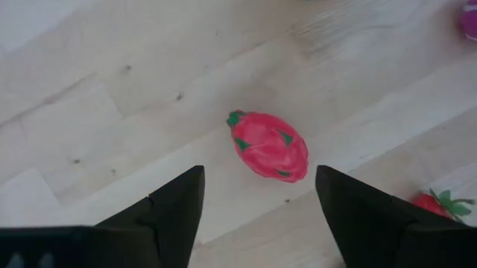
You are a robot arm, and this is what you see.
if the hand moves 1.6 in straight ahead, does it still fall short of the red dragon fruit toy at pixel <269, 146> yes
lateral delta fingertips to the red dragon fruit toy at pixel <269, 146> 0.4 in right
